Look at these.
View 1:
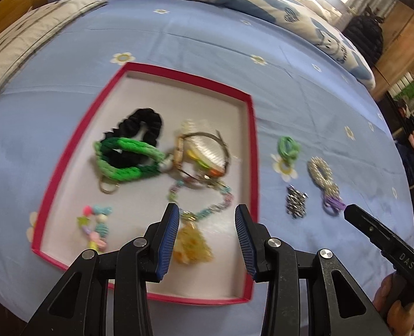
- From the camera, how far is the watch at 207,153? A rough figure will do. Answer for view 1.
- 21 cm
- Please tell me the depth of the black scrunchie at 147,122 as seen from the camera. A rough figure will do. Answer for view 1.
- 20 cm
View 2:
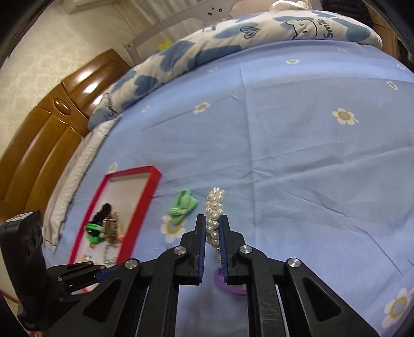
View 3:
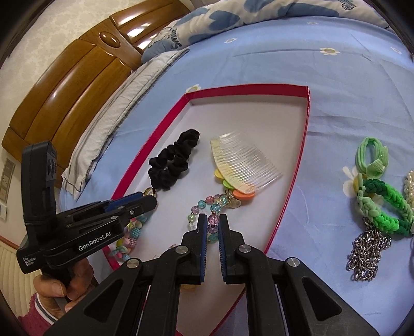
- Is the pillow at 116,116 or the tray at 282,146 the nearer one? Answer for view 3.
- the tray
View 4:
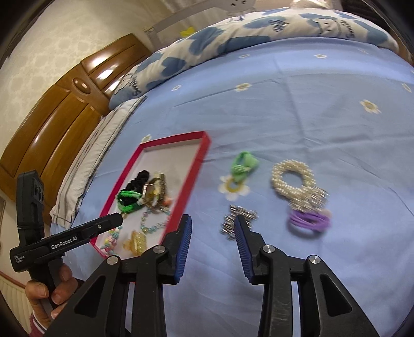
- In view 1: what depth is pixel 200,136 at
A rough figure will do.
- 21 cm
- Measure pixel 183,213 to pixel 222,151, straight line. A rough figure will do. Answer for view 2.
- 12 cm
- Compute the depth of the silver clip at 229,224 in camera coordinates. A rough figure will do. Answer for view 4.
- 20 cm
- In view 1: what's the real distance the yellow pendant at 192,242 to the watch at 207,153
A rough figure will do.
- 10 cm
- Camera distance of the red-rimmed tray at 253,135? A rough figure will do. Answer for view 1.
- 23 cm
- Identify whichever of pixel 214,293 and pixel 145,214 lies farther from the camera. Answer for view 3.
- pixel 145,214
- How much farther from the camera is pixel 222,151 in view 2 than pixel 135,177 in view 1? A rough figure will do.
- 9 cm
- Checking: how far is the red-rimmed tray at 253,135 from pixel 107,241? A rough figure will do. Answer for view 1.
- 21 cm
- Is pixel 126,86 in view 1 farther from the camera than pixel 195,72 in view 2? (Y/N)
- N
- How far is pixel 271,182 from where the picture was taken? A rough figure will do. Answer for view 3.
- 14 cm
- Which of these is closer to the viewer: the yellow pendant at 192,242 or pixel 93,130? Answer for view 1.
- the yellow pendant at 192,242
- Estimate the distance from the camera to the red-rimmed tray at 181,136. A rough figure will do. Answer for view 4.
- 33 cm
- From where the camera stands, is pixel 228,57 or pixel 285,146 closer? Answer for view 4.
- pixel 285,146
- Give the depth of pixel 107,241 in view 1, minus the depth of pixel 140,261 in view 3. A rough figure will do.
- 8 cm
